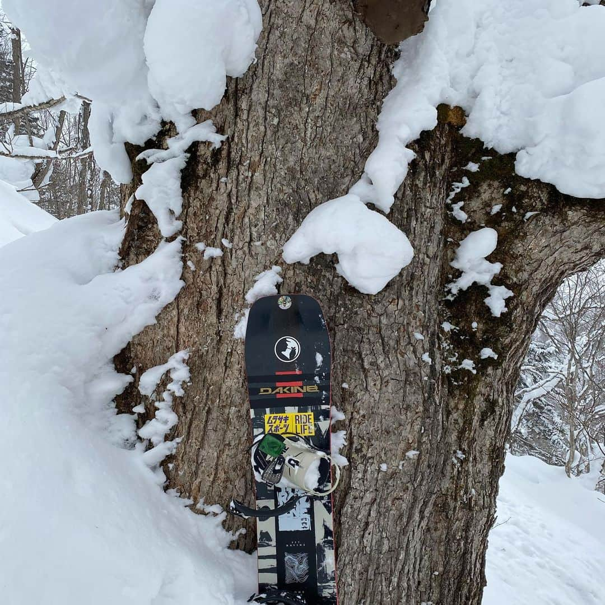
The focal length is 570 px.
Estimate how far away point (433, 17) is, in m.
1.842
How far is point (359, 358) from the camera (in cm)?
183.4
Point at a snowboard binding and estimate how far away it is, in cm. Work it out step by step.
Location: (288, 471)
Edges: (229, 505), (330, 455)
Size in pixels = sqrt((330 - 229)^2 + (505 - 455)^2) = 113 px
Real size ≈ 37.1 cm
Depth = focal length * real size / size in pixels = 570 * 37.1 / 113 = 187.1 cm
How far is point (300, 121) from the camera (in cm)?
180.5
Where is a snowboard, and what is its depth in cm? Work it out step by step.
Location: (292, 413)
Edges: (284, 296), (308, 604)
Size in pixels = sqrt((308 - 284)^2 + (604 - 296)^2) = 309 px
Real size ≈ 104.6 cm
Depth = focal length * real size / size in pixels = 570 * 104.6 / 309 = 193.0 cm
